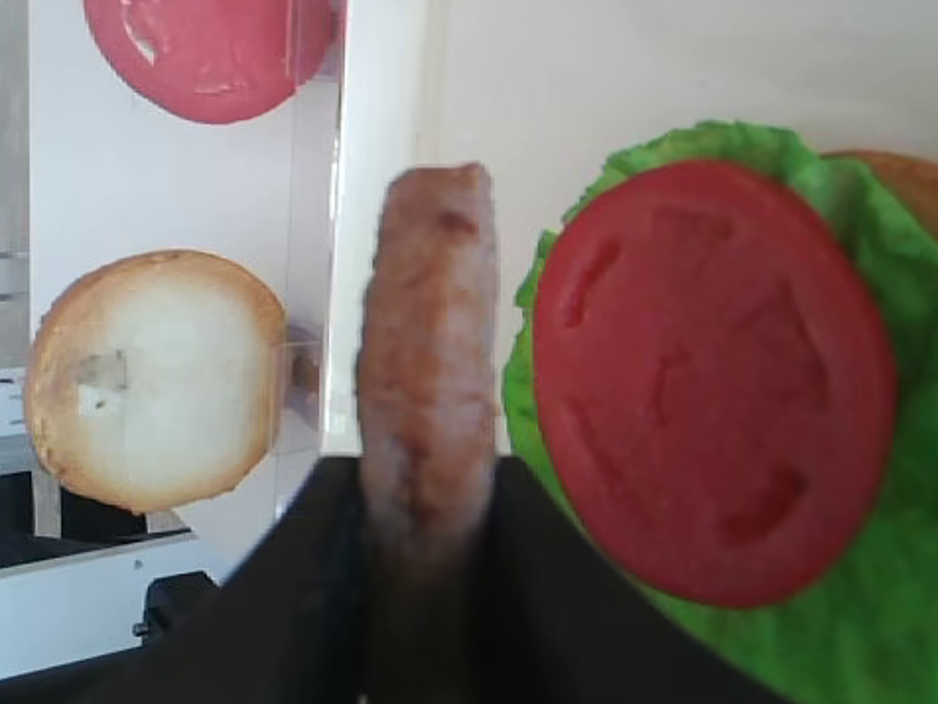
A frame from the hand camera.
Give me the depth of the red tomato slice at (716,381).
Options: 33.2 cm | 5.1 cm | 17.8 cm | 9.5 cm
17.8 cm
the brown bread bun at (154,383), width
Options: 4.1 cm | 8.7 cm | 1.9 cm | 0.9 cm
8.7 cm
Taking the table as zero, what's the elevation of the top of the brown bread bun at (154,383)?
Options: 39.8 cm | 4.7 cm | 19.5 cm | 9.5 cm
9.5 cm
